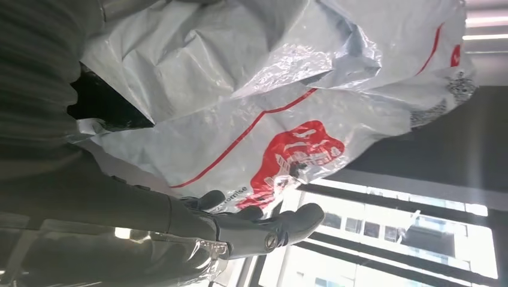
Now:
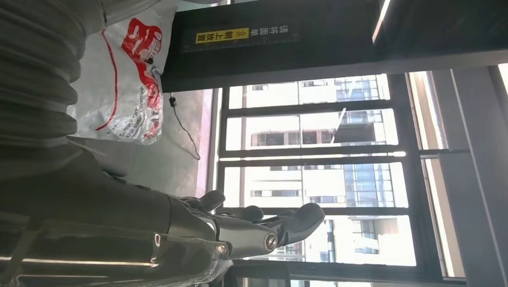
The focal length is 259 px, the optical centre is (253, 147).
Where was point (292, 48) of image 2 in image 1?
[399, 145]
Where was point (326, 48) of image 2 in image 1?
[452, 157]
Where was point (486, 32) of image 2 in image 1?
out of view
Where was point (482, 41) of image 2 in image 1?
out of view
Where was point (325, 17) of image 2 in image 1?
[454, 114]
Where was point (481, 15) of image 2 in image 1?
out of view
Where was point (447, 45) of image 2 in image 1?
out of view
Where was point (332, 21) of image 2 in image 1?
[465, 122]
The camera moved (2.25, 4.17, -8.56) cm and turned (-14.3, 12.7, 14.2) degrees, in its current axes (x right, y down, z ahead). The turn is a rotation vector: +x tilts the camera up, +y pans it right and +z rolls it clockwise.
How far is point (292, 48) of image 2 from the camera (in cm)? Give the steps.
Same point in image 1: (399, 145)
Lens distortion: small
With the camera's turn undone = (399, 145) rotated by (14.3, -12.7, -14.2) degrees = (324, 55)
Parallax in x = 324 − 292 = 32 px
Pixels from centre = 324 − 253 = 71 px
Depth = (focal length × move right − pixels from centre × move ahead) / parallax = (259 × 2.25 − 71 × (-8.56)) / 32 = (582.75 − (-607.76)) / 32 = 1190.51 / 32 = 37.2 cm
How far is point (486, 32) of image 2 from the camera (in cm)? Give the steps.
Same point in image 1: out of view, so can't triangulate
Depth ≈ 30.9 cm
